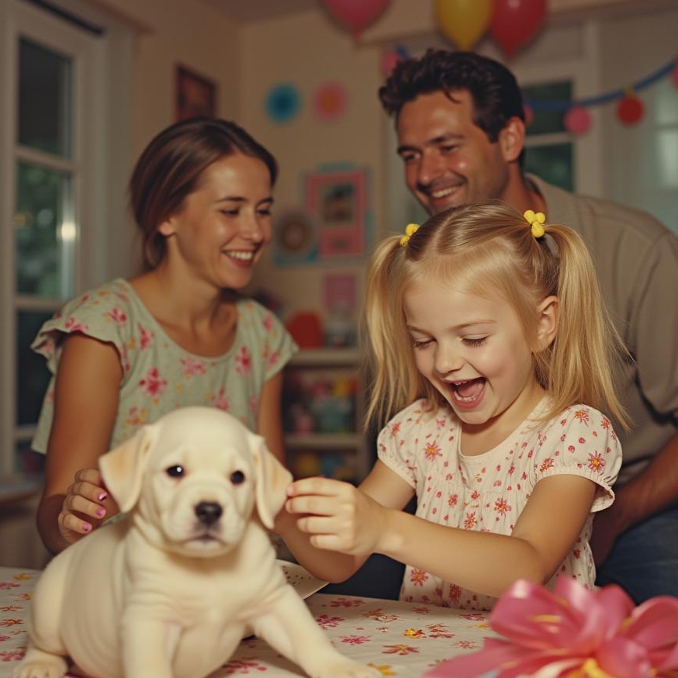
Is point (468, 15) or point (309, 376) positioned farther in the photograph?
point (309, 376)

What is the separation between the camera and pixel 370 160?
3.99 metres

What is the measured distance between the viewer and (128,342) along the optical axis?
157 centimetres

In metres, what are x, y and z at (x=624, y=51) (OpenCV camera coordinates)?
(1.20, -1.21, 3.63)

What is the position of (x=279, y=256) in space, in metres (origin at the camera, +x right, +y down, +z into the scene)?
(-0.29, -0.40, 4.17)

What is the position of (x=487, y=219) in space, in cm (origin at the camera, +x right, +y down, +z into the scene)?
(20, -16, 118)

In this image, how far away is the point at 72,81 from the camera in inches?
133

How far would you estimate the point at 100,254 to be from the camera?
136 inches

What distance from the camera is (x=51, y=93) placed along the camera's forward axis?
328 centimetres

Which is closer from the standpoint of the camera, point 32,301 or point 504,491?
point 504,491

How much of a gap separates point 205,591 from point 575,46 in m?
3.57

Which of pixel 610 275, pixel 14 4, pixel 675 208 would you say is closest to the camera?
pixel 610 275

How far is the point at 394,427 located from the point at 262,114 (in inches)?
127

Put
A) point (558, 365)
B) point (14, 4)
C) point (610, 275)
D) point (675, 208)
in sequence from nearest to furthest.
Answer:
point (558, 365)
point (610, 275)
point (14, 4)
point (675, 208)

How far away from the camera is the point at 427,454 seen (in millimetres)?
1301

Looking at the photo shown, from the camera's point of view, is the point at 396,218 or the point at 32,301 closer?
the point at 32,301

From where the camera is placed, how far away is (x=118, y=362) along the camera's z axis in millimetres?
1558

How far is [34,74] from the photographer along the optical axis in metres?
3.17

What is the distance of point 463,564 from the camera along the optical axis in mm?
884

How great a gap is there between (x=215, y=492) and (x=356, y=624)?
40cm

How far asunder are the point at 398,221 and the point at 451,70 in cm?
229

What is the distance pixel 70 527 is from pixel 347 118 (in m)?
3.34

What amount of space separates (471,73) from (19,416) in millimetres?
2166
